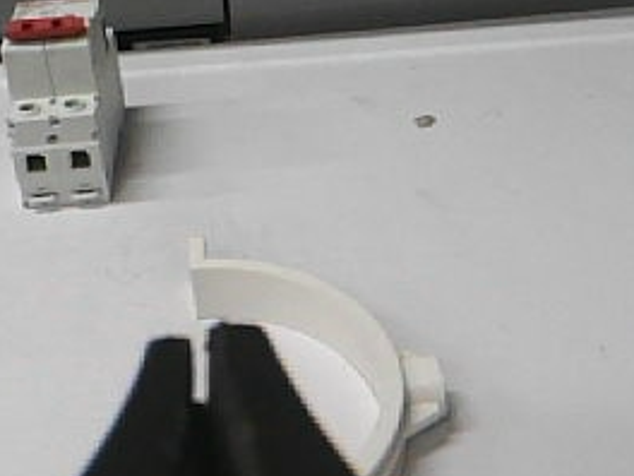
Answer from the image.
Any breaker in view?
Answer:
Yep.
